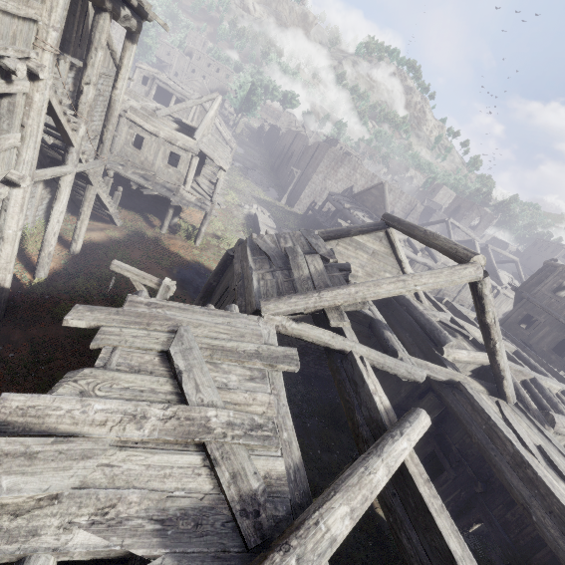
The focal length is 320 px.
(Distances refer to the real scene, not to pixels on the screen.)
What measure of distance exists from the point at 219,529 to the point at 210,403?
4.75 ft

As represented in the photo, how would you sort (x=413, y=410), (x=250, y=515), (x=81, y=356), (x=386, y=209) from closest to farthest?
(x=250, y=515) < (x=413, y=410) < (x=81, y=356) < (x=386, y=209)

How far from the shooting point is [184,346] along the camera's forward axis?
5160mm

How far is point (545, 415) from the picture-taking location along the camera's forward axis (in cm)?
986

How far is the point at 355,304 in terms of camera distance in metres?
7.44

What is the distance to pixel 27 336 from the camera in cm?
997

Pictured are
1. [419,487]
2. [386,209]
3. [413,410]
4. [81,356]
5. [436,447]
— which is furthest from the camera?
[386,209]

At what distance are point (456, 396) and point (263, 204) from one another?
103 ft

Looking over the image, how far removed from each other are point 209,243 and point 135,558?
1978cm

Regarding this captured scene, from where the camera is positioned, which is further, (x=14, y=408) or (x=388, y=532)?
(x=388, y=532)

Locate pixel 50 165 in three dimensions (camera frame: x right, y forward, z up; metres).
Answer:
(-9.64, 12.75, 4.85)

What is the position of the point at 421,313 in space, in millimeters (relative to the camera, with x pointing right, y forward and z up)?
(4983, 11735, -1087)

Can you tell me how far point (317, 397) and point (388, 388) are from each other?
12.3ft

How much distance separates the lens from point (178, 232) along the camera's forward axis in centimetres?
2045

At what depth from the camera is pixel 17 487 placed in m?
2.83

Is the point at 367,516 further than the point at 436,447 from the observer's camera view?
No

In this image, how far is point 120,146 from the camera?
19.5m

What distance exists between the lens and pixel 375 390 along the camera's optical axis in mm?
6702

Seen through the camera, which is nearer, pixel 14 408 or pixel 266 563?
pixel 266 563

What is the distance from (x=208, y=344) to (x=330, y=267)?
458cm

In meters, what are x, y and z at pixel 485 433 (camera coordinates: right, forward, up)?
(5.08, 8.31, -3.77)

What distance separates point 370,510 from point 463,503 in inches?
116

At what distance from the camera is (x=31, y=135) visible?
772 centimetres
